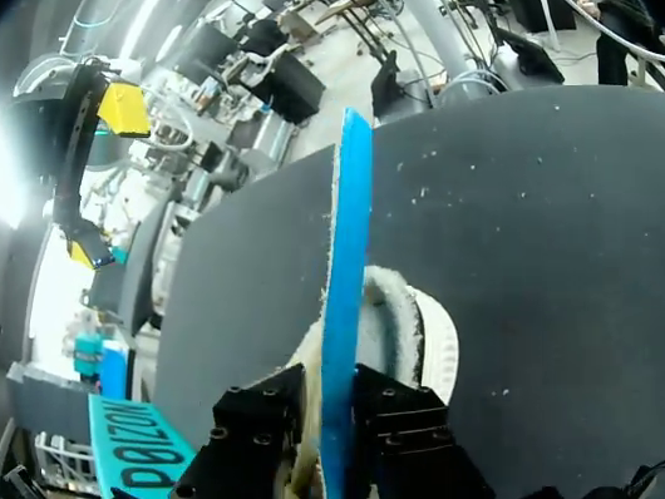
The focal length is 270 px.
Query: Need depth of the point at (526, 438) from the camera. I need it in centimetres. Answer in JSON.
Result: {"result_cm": 8.5}
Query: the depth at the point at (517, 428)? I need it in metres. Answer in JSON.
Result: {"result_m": 0.092}
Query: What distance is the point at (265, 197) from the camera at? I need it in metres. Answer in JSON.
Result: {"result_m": 0.346}
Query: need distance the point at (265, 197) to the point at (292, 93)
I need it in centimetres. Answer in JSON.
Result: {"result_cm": 193.5}
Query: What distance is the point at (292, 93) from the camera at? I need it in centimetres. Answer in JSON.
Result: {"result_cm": 185.2}
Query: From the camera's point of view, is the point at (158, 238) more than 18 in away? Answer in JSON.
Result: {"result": true}
